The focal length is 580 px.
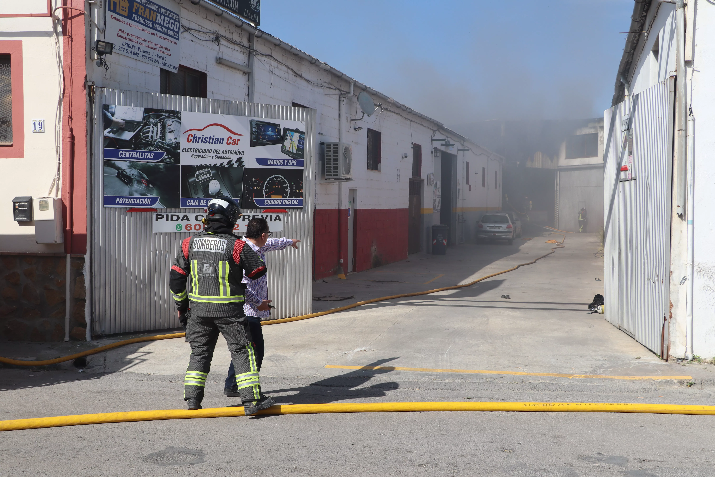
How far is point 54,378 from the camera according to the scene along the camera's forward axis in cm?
609

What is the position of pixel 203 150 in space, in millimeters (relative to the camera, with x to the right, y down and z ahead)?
(-2196, -1257, 8227)

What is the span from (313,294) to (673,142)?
739cm

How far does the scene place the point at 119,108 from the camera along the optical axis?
24.8 feet

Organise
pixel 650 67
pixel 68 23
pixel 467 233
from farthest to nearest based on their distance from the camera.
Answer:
pixel 467 233 → pixel 650 67 → pixel 68 23

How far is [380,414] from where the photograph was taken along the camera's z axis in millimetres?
4770

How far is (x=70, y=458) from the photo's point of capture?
3.77 m

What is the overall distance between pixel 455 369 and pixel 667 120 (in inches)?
139

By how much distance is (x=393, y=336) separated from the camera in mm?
7805

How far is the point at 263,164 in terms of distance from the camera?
28.7 feet

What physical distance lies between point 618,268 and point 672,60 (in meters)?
3.10

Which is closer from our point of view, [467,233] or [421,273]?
[421,273]

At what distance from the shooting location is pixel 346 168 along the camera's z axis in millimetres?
13852

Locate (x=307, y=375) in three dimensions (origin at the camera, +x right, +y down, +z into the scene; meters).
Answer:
(-0.53, 1.46, 6.12)

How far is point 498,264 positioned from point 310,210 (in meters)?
10.9

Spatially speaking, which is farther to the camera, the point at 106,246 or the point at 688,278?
the point at 106,246

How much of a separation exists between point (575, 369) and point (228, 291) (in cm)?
390

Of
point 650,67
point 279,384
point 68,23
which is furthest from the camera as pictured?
point 650,67

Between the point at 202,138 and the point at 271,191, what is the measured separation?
1289 millimetres

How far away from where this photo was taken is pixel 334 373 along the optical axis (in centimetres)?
618

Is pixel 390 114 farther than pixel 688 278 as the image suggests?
Yes

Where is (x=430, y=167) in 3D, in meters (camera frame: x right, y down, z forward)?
(2.92, -2.86, 23.02)

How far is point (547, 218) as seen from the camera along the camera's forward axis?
4309cm
